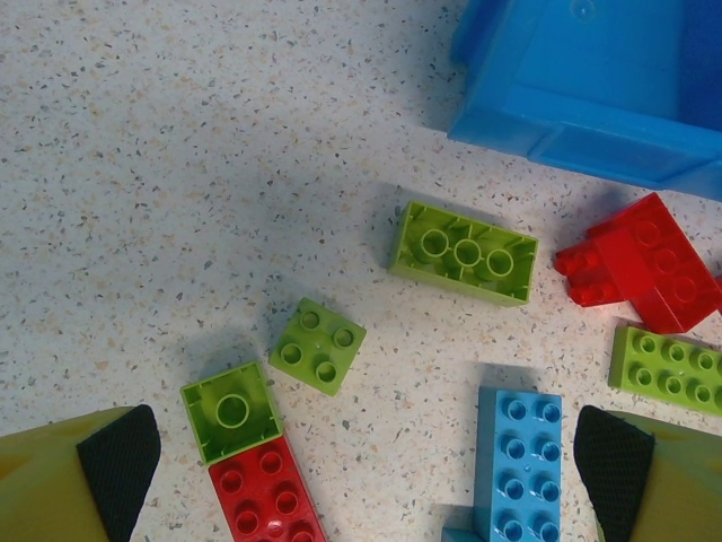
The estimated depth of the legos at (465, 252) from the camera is 21 cm.
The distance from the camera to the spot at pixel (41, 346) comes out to 19 cm.
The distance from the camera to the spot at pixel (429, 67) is 24 cm.
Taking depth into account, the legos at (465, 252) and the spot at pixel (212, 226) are 12 cm apart.
